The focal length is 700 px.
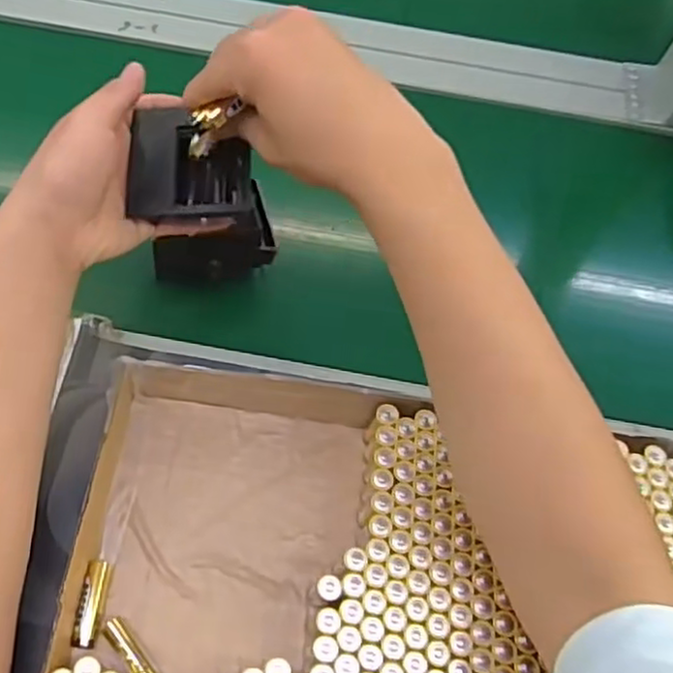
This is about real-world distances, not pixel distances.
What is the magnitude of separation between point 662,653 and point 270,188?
607mm

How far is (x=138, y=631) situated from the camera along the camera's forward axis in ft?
1.337

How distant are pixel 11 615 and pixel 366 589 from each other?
19.7cm

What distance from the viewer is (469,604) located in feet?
1.332

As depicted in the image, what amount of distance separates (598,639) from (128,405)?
30.4cm

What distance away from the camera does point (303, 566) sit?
0.445 metres

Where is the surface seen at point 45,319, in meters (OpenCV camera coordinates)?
(-0.165, -0.010, 0.373)

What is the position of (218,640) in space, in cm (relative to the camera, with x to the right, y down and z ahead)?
(-7.5, 18.1, 41.4)

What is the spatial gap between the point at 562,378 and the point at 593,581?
9.4 cm

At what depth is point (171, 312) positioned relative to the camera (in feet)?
1.876

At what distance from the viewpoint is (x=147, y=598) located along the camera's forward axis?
41.9cm

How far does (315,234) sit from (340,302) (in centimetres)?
5.9

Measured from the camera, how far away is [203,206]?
1.423 feet

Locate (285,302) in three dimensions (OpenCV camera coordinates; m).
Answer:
(-0.049, -0.028, 0.577)

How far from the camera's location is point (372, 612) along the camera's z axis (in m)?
0.395

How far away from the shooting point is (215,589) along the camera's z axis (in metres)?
0.430

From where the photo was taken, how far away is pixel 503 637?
40.2cm
